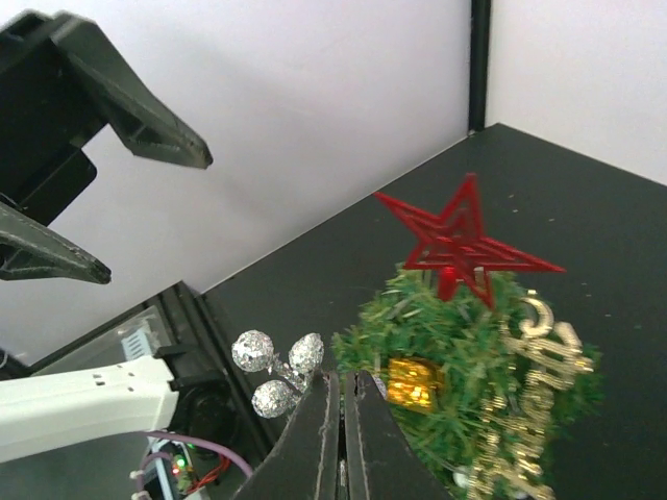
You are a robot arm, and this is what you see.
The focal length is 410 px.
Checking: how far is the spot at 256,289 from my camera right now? That's 0.700 meters.
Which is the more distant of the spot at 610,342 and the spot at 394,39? The spot at 394,39 is further.
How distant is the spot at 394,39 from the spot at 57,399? It's about 0.713 meters.
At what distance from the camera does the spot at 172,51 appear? I'd estimate 0.547 meters.
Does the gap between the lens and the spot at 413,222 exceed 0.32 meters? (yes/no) No
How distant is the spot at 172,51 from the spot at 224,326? Around 0.410 meters.
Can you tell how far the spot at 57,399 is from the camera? I'd say 0.338 meters.
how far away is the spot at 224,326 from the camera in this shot 0.659 meters from the camera.
